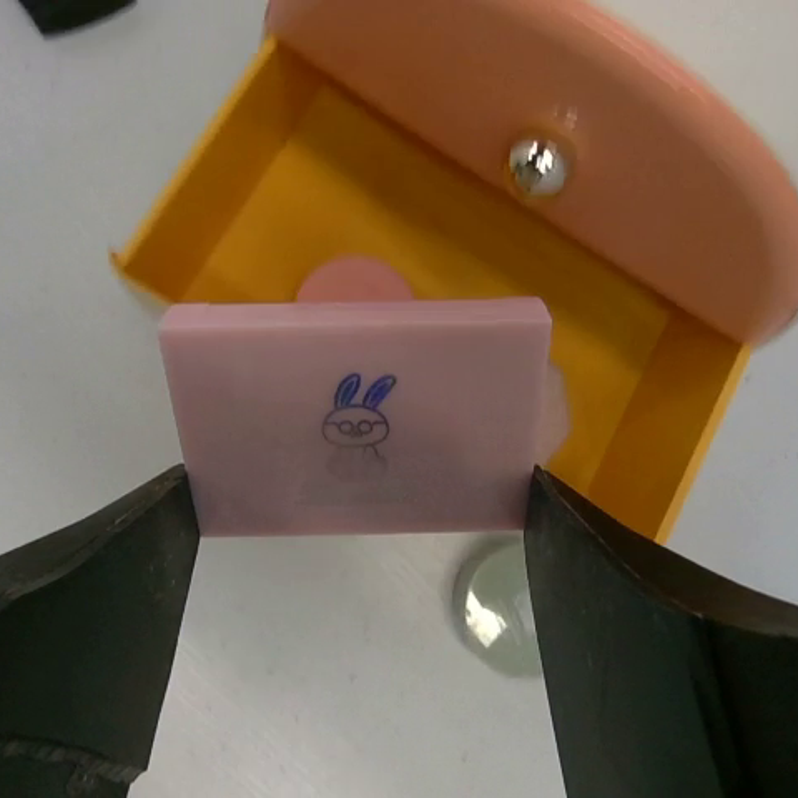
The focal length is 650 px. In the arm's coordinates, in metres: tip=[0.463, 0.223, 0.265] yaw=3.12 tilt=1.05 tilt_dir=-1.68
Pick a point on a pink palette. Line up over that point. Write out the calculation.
Pink palette: pixel (358, 418)
Spot straight below the gripper: (363, 481)
Error right in the image ≈ -0.003 m
Error up in the image ≈ 0.012 m
Image right, in the arm's axes = (cos(yaw), sin(yaw)) = (cos(3.12), sin(3.12)) = (-1.000, 0.022)
Image up, in the arm's axes = (-sin(yaw), cos(yaw)) = (-0.022, -1.000)
Move = error right × image right + error up × image up = -0.003 × (-1.000, 0.022) + 0.012 × (-0.022, -1.000) = (0.003, -0.012) m
New position = tip + move = (0.463, 0.223) + (0.003, -0.012) = (0.466, 0.211) m
Distance to move = √(0.003² + (-0.012)²) = 0.012 m
Lined up before moving (within 0.02 m)? 0.012 < 0.02, so yes
